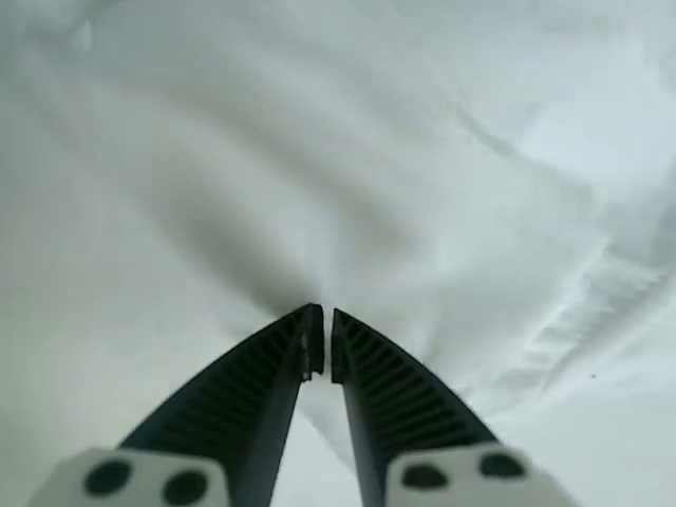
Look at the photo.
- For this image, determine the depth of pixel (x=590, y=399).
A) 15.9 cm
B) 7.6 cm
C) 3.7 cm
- A
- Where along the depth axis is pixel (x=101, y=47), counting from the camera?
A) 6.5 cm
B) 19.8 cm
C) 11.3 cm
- C
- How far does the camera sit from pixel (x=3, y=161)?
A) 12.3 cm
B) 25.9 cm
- A
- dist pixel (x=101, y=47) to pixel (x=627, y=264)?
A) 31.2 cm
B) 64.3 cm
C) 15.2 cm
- C
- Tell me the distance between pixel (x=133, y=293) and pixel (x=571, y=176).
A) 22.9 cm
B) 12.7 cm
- B
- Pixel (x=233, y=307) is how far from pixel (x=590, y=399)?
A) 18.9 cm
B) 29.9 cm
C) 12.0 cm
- C
